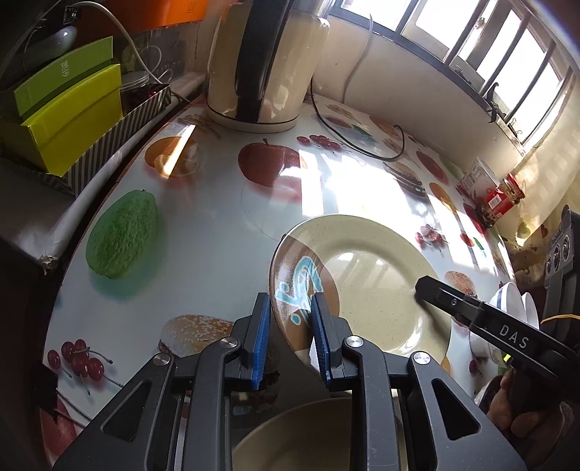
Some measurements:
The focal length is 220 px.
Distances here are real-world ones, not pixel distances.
Between the spot at column 212, row 274 and the spot at column 208, row 305, the distance is 1.0 in.
From where the picture was taken, the spot at column 264, row 300 is about 4.4 in away.
When the spot at column 208, row 305 and the spot at column 383, row 99 are compared by camera distance, the farther is the spot at column 383, row 99.
The spot at column 212, row 274 lies at roughly 6.5 in from the camera.
The range from the camera to the spot at column 102, row 192 is 7.5 in.
From the viewpoint of this photo, the spot at column 145, row 230 is 6.5 in away.
The spot at column 439, row 356 lies at roughly 4.6 in from the camera.
A string stretched from the spot at column 102, row 192 to the spot at column 383, row 99 would measure 22.4 in.
